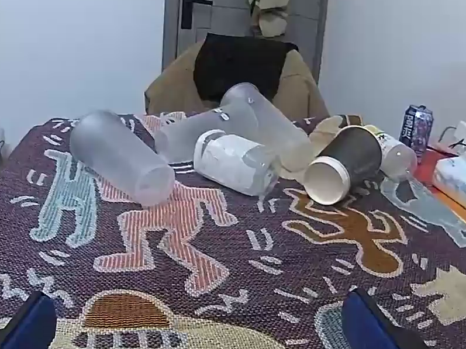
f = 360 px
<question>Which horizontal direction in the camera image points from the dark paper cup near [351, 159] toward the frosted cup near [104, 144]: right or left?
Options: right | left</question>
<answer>left</answer>
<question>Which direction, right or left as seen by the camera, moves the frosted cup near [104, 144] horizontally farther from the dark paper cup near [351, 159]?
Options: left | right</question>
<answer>left</answer>
